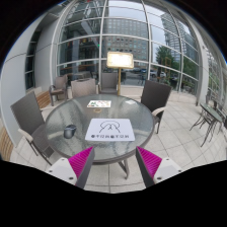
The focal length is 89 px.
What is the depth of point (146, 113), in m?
0.71
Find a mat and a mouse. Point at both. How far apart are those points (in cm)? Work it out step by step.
Mat: at (109, 128), depth ~ 53.2 cm
Mouse: at (69, 132), depth ~ 44.4 cm
Offset in the image plane ~ 22.5 cm
Depth offset = 53.2 - 44.4 = 8.8 cm
Total distance = sqrt(offset in the image plane**2 + depth offset**2) = sqrt(22.5**2 + 8.8**2) = 24.2 cm
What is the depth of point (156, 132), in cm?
162.3
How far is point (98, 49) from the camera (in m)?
2.50
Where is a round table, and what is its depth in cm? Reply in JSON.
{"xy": [137, 113], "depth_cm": 69.5}
